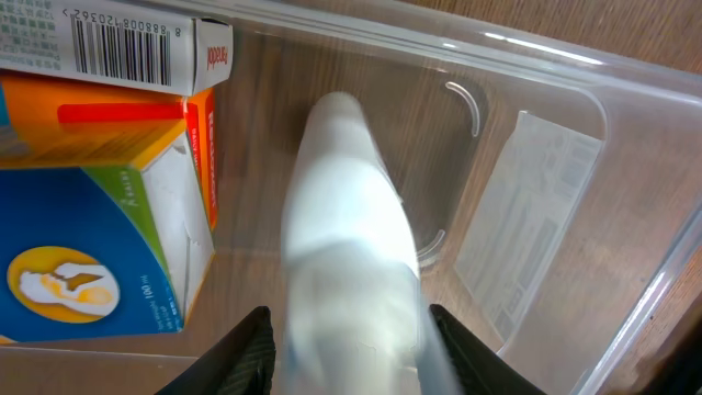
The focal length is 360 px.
how far left or right do the fingers have to go to be in line with the container located at (459, 81)
A rough figure will do.
right: 5 centimeters
How far should I advance the hand so its fingertips are level with the container located at (459, 81)? A rough figure will do.
10 centimeters
